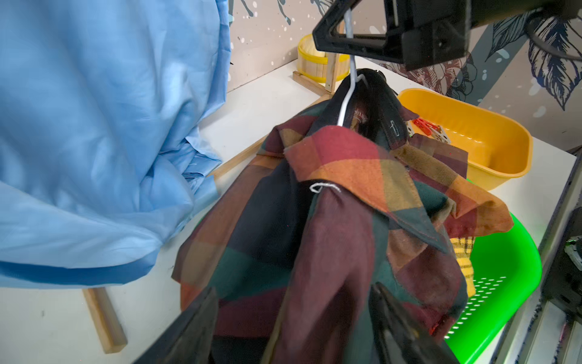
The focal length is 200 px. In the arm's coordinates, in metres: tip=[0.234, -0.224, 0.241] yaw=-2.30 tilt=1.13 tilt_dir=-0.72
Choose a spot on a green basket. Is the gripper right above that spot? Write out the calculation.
Green basket: at (510, 261)
Spot straight below the gripper: (292, 329)
Offset right in the image ~ 0.262 m
Offset up in the image ~ 0.057 m
Image right, in the arm's axes = (cos(yaw), sin(yaw)) = (cos(-2.30), sin(-2.30)) = (-0.666, -0.746)
Image up, in the arm's axes = (-sin(yaw), cos(yaw)) = (0.746, -0.666)
Move = offset right * image right + offset up * image up = 0.262 * (-0.666, -0.746) + 0.057 * (0.746, -0.666) = (-0.132, -0.233) m
Target = tip + move = (0.234, -0.224) + (-0.132, -0.233) = (0.102, -0.457) m
Length of the move = sqrt((-0.132)**2 + (-0.233)**2) = 0.268 m
Lined up (within 0.02 m)? 0.268 >= 0.02, so no
